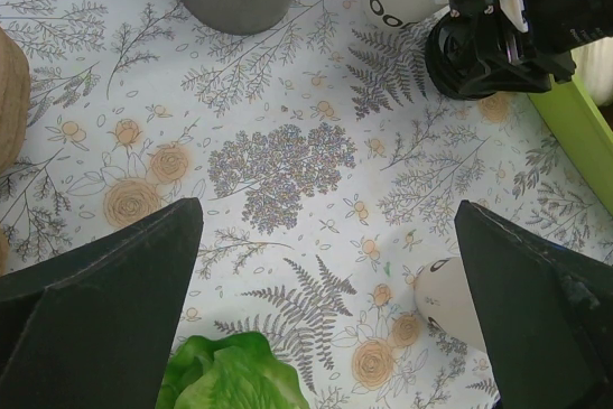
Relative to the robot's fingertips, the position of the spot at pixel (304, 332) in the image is lower.
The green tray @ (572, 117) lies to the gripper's right.
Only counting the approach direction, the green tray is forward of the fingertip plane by 237 mm.
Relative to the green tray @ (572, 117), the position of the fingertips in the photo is lower.
